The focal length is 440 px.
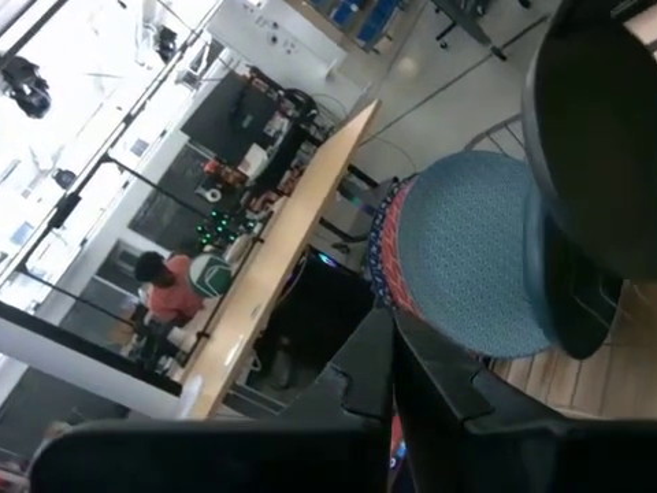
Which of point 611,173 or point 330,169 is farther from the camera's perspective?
point 330,169

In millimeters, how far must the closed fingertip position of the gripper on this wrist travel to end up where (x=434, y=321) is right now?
300

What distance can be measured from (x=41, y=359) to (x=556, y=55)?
188.1cm

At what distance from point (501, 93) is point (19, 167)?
3.638m

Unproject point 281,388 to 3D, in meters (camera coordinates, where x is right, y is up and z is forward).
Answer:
(-0.229, -0.698, 2.191)

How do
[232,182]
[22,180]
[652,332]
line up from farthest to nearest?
[22,180]
[232,182]
[652,332]

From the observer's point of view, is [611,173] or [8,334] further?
[8,334]

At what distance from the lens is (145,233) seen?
303.9 cm

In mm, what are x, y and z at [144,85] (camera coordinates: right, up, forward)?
(-1598, 1401, 3945)

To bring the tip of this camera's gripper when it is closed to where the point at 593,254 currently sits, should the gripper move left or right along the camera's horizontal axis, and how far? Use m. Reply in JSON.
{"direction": "right", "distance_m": 0.145}

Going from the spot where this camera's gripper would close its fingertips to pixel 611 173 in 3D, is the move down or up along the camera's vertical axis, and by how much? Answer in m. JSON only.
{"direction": "up", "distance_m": 0.071}

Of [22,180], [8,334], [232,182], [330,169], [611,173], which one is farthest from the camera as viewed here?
[22,180]

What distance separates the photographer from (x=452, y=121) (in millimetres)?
3158

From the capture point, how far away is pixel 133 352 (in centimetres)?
260.8

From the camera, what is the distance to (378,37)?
15.818ft

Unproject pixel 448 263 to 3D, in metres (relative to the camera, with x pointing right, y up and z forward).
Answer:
(0.117, -0.017, 0.425)

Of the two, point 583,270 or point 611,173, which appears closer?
point 611,173

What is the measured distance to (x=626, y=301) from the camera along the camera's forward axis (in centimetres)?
39.6

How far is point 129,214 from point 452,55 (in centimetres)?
296.8

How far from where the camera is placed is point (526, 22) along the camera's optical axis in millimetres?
2946

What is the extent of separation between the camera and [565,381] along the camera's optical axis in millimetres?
407

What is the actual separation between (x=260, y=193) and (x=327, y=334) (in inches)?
44.64

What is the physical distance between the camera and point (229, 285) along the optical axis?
240.9cm

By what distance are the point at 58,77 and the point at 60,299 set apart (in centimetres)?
202.0

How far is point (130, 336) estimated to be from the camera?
2.763 meters

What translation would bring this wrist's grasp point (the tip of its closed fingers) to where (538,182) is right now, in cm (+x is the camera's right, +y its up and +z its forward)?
(11.1, 5.8, 15.2)

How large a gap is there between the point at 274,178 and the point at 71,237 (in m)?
1.312
